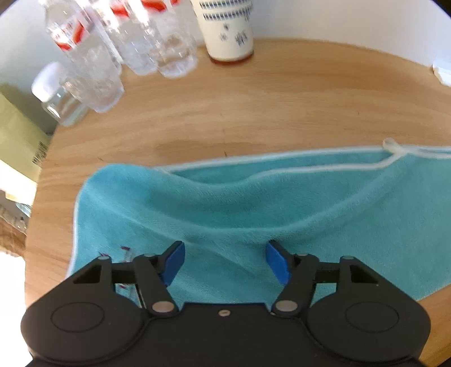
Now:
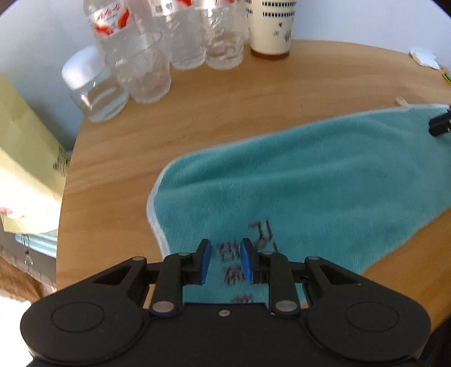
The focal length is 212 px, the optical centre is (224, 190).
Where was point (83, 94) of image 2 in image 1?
[51, 106]
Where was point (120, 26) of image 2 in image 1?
[76, 42]
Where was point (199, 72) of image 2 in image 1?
[151, 80]
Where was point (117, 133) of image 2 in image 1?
[75, 141]
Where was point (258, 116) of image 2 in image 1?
[174, 141]
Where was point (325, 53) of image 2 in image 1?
[301, 56]
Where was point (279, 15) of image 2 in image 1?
[226, 15]
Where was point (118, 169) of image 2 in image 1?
[67, 175]
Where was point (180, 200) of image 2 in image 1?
[92, 215]
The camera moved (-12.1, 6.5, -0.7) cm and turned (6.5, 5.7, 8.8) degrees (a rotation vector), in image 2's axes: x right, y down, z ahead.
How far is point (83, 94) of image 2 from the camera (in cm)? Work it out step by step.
In image 1: (51, 106)
Lens distortion: too large to triangulate
Depth by eye ≈ 21.6 cm
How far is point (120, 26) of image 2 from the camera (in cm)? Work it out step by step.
In image 1: (76, 42)
Lens distortion: too large to triangulate
Depth by eye ≈ 19.7 cm
